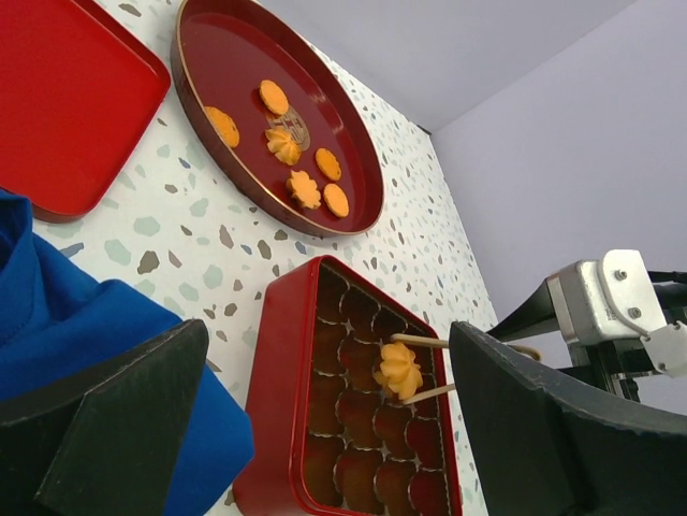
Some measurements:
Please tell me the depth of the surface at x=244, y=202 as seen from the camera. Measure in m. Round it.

I'd estimate 0.37 m.

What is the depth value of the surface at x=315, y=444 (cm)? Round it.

Around 27 cm.

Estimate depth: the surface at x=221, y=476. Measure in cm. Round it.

The camera is 17 cm from the surface at x=221, y=476.

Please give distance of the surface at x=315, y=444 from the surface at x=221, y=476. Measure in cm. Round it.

approx 11 cm

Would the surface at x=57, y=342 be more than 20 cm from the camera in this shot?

No.

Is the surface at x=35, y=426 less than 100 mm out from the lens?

Yes.

